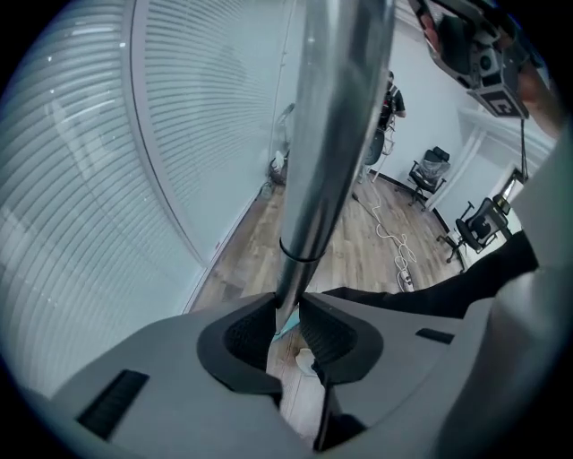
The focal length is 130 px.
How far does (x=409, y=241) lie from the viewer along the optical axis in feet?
3.730

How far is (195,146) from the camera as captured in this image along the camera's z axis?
0.369 metres

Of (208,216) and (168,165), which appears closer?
(168,165)

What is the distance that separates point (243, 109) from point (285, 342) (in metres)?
1.148

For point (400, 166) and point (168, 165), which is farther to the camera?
point (400, 166)

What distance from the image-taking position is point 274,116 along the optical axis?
3.149 feet

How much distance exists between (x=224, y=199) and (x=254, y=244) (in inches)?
12.87

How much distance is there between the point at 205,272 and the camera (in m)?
0.632

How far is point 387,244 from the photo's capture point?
3.418 ft

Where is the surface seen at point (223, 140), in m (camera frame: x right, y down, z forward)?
(-0.279, -0.396, 0.502)

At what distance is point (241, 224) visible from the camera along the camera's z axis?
0.918 m

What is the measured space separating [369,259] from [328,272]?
380mm

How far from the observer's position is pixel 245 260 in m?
0.755

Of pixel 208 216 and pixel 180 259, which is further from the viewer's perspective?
pixel 208 216

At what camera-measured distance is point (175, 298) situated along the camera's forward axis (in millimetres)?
453

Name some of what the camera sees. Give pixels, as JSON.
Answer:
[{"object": "broom", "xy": [328, 135]}]

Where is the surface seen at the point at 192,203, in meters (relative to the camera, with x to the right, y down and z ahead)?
(-0.365, -0.100, 0.456)

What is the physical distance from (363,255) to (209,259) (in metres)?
1.018
